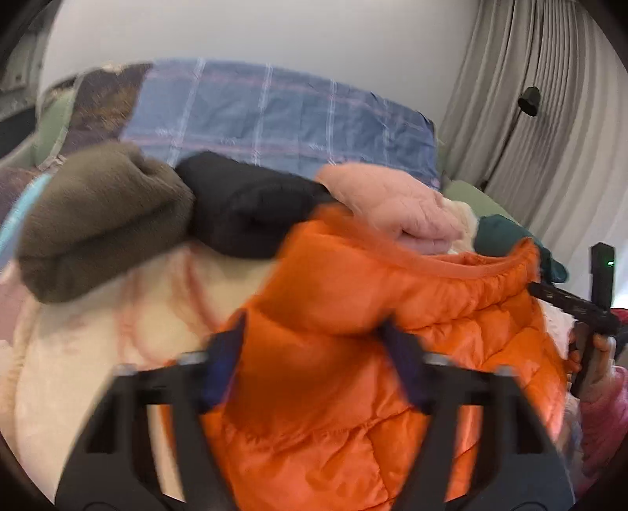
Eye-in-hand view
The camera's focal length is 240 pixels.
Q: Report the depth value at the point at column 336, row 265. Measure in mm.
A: 99 millimeters
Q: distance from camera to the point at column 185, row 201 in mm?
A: 281 millimeters
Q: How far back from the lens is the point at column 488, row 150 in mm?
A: 1152 millimeters
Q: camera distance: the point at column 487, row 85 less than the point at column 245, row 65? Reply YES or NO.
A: NO
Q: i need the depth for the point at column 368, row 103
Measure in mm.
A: 1037 millimeters
